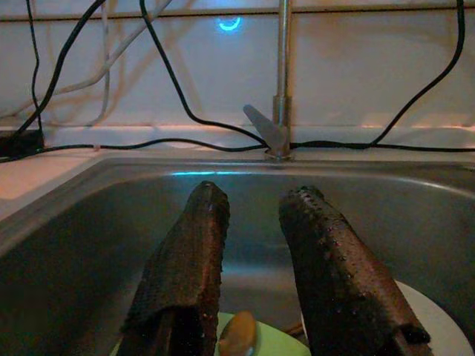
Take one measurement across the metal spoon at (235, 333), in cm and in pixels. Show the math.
Real size ≈ 4.0 cm
Endpoints: (221, 333), (256, 333)
Size in the image = 256 − 221 = 35 px
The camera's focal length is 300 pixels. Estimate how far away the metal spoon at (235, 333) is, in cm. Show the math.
Depth = focal length × real size / size in the image = 300 × 4.0 / 35 = 34.3 cm
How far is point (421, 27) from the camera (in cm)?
40.3
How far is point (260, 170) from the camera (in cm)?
40.4
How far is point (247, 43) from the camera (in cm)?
42.3
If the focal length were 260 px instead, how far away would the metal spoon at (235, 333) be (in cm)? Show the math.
Depth = focal length × real size / size in the image = 260 × 4.0 / 35 = 29.7 cm
